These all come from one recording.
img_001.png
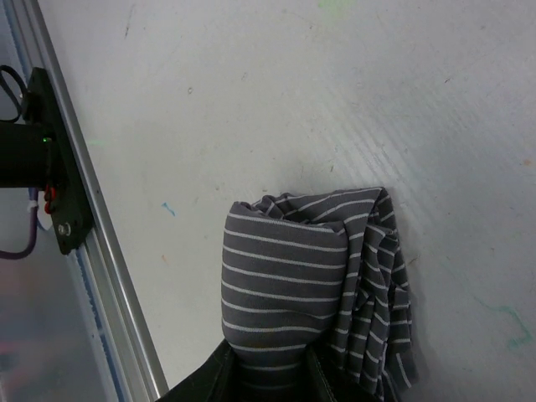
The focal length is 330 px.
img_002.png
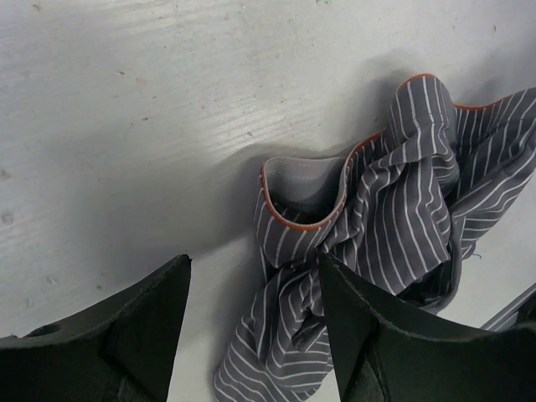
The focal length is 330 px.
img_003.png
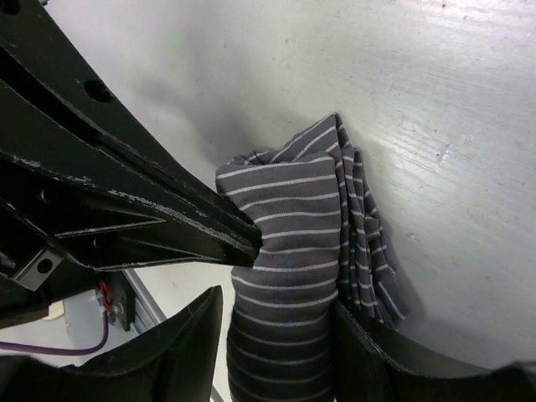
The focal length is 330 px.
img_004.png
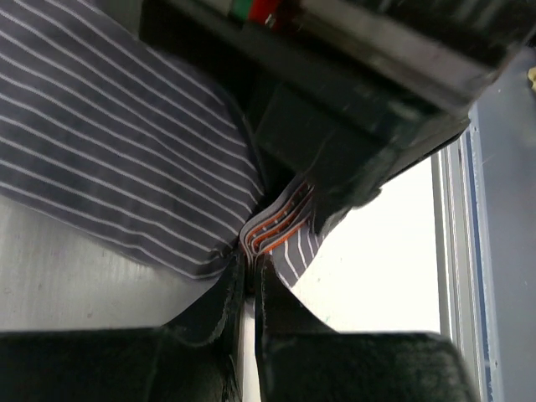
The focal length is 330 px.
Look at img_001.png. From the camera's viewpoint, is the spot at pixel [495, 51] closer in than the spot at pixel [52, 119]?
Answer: Yep.
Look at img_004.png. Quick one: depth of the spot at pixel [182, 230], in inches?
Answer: 5.3 inches.
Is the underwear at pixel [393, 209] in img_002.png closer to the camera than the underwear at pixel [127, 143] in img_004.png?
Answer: Nope.
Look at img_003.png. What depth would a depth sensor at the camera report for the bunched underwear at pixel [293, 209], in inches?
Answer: 4.8 inches.
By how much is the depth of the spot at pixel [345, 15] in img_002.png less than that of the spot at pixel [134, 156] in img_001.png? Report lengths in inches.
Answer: 3.6 inches.
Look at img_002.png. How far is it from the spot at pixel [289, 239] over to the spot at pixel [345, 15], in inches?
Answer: 4.2 inches.
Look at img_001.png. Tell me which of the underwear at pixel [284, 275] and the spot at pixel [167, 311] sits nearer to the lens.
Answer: The underwear at pixel [284, 275].
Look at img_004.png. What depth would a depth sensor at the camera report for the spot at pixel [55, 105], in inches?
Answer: 4.3 inches.
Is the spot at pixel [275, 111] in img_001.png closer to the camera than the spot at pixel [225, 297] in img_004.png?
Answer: Nope.
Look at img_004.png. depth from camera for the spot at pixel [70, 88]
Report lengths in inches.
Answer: 4.4 inches.
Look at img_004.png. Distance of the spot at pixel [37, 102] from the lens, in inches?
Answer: 4.2 inches.
